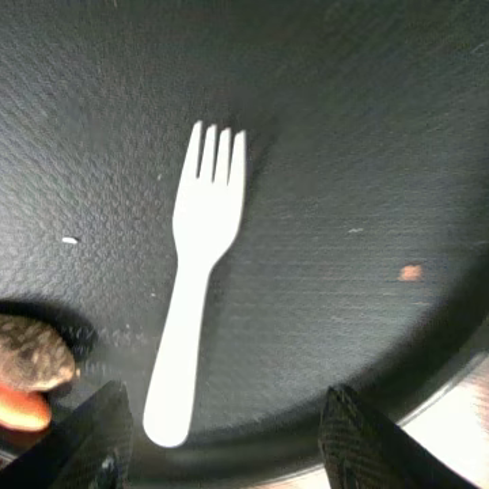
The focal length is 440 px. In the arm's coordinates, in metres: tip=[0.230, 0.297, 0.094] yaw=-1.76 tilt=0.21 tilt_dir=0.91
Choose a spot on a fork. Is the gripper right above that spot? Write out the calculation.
Fork: at (208, 208)
Spot straight below the gripper: (271, 251)
Gap right in the picture ≈ -0.027 m
Gap up in the picture ≈ 0.017 m
Picture right, in the arm's axes = (cos(yaw), sin(yaw)) = (cos(-1.76), sin(-1.76)) = (-0.188, -0.982)
Picture up, in the arm's axes = (-sin(yaw), cos(yaw)) = (0.982, -0.188)
Move = gap right × picture right + gap up × picture up = -0.027 × (-0.188, -0.982) + 0.017 × (0.982, -0.188) = (0.022, 0.023) m
Goal = tip + move = (0.230, 0.297) + (0.022, 0.023) = (0.252, 0.320) m
Distance to move = √(0.022² + 0.023²) = 0.032 m
Lined up (within 0.02 m)? 0.032 ≥ 0.02, so no
